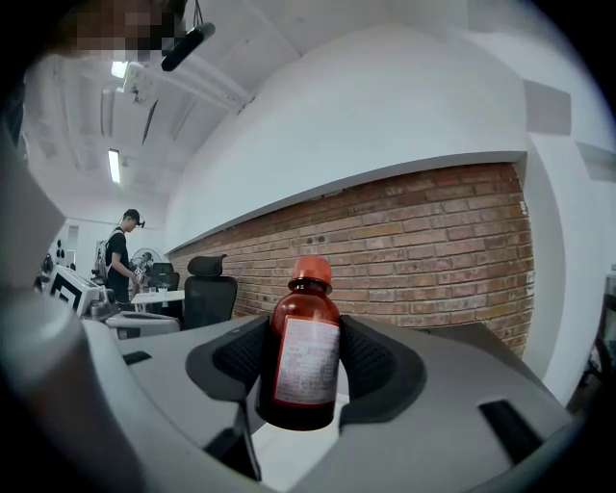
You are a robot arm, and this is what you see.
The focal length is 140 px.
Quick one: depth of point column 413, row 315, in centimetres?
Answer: About 51.4 cm.
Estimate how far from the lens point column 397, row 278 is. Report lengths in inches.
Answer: About 22.5 in.
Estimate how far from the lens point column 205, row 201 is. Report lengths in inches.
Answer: About 55.4 in.
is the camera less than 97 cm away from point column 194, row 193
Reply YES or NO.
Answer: NO.
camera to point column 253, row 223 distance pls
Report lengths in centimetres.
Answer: About 110.4 cm.
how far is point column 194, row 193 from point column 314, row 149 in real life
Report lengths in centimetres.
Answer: About 191.8 cm.
